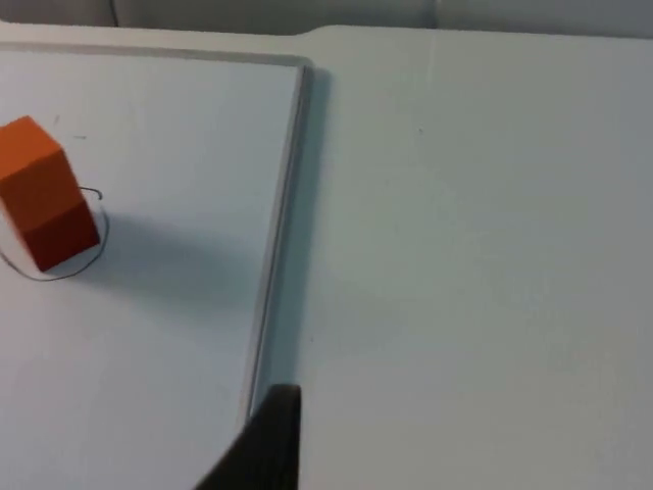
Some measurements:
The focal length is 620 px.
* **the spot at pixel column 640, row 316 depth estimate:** 18 inches
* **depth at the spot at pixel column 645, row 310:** 18 inches
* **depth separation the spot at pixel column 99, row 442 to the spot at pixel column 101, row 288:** 3 inches
